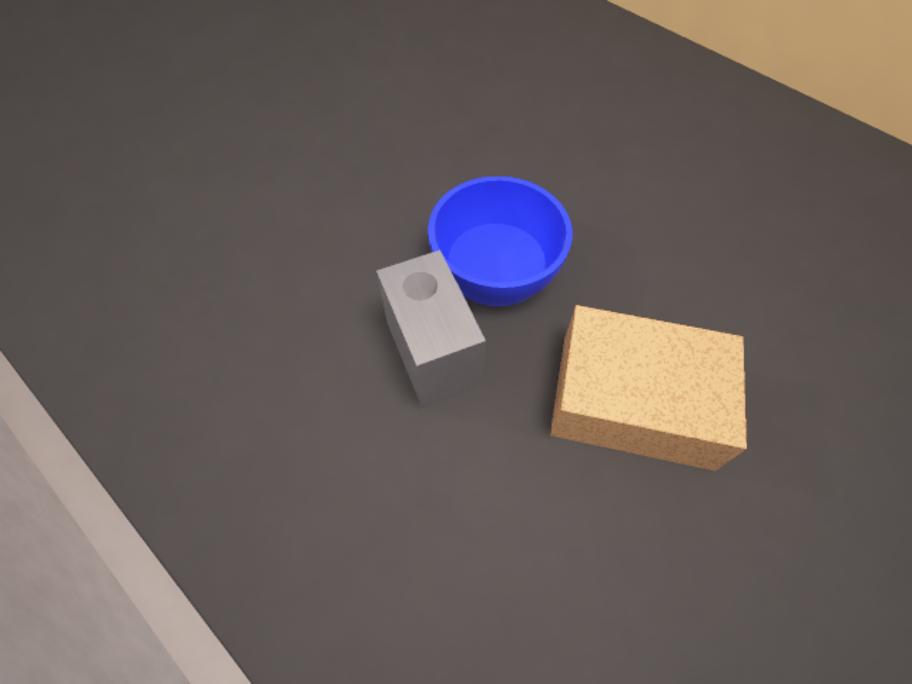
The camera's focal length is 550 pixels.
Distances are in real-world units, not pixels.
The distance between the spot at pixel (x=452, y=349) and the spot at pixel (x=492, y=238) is 16.9cm.
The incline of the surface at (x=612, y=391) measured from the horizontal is 0 deg.
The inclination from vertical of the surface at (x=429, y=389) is 0 deg.
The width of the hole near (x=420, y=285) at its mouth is 2.5cm.
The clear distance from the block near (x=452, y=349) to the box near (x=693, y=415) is 5.9cm.
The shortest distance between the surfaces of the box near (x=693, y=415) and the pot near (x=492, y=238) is 3.4cm.
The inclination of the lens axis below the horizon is 61 deg.
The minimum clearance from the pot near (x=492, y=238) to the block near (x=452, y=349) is 0.4cm.
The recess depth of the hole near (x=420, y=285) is 1.9cm.
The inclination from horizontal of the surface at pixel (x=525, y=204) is 77 deg.
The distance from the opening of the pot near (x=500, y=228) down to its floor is 4.3cm.
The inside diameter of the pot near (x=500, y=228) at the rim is 10.8cm.
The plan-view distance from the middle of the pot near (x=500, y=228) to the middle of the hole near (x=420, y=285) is 9.7cm.
